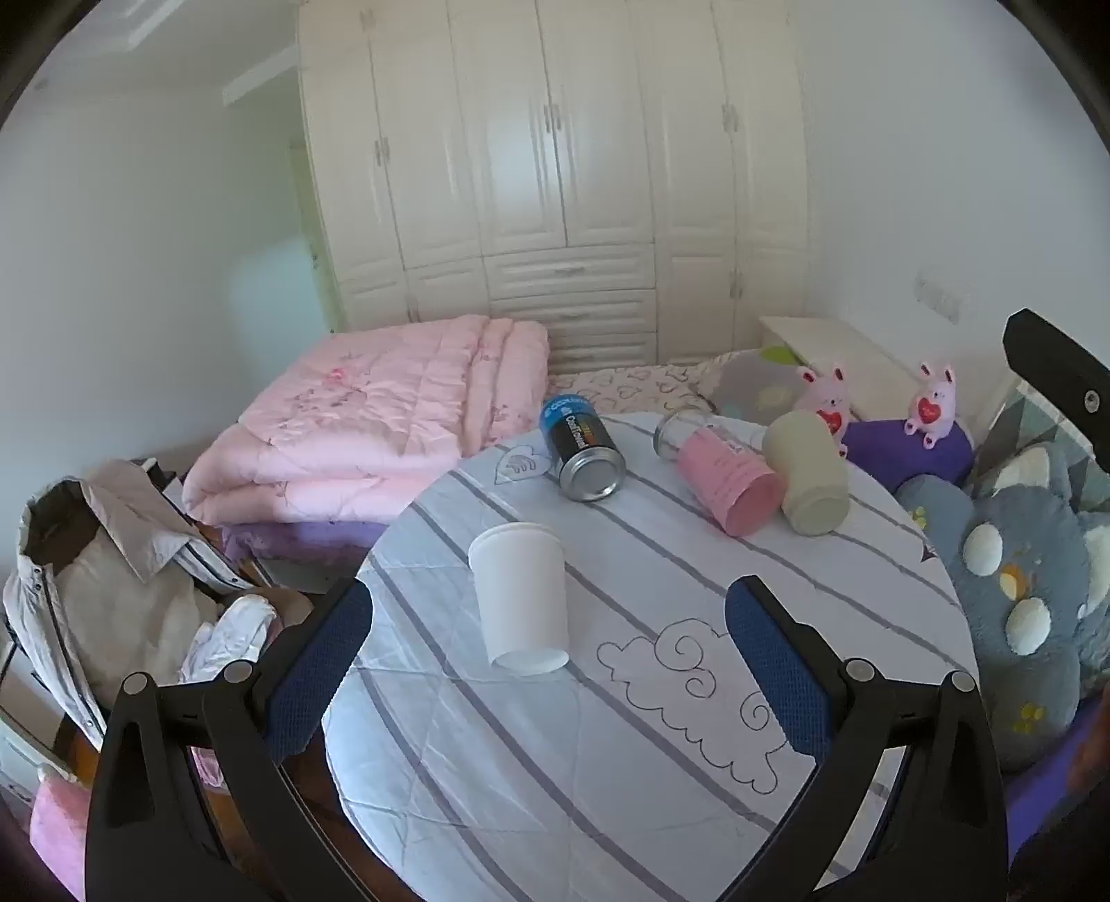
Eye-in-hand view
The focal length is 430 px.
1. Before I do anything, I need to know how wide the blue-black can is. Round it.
Around 2 inches
